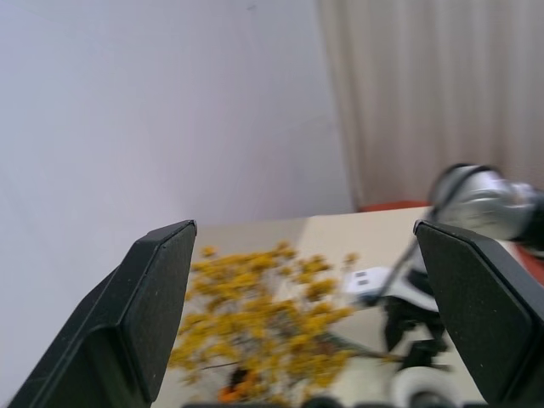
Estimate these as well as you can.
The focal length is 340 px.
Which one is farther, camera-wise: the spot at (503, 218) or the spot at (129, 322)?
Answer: The spot at (503, 218).
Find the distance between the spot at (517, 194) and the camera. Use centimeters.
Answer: About 31.6 cm.
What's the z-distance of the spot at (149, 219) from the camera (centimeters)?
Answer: About 79.2 cm.
